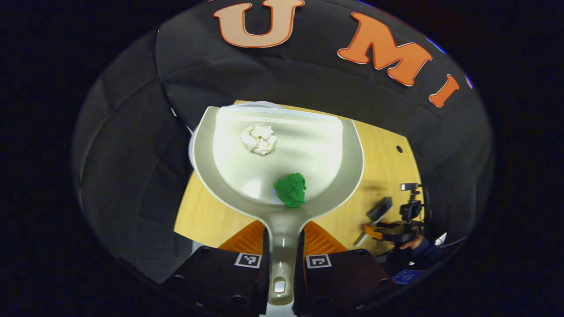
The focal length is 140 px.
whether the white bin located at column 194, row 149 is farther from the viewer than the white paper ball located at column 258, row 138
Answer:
Nope.
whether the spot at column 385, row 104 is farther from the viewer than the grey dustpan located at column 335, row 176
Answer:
Yep.
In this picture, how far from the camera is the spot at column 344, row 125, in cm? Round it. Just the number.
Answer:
18
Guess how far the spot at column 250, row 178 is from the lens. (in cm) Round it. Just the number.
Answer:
16
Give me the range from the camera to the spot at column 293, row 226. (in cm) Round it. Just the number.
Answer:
11
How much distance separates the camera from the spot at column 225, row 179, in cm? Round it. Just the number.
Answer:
15
